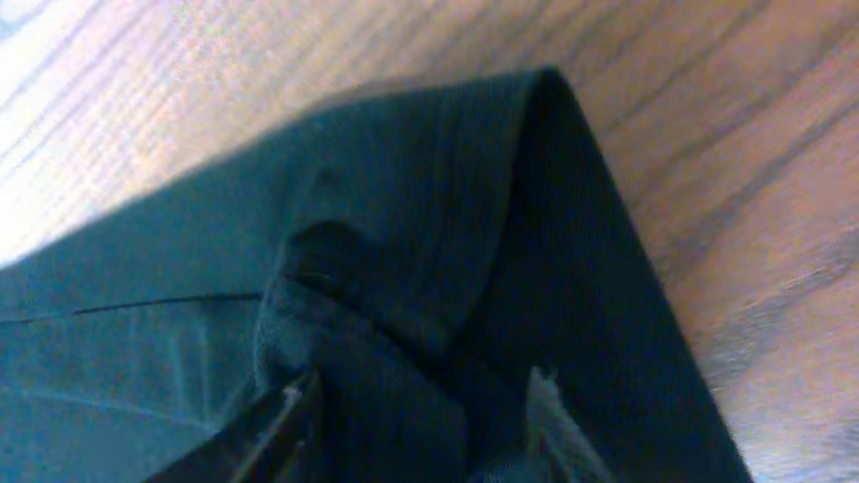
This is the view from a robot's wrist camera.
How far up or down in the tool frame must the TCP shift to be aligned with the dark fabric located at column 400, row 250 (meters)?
up: 0.024 meters
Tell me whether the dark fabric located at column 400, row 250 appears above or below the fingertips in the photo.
above
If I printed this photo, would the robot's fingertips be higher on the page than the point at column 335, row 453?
yes
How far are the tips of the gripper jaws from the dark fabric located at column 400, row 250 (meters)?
0.035 meters
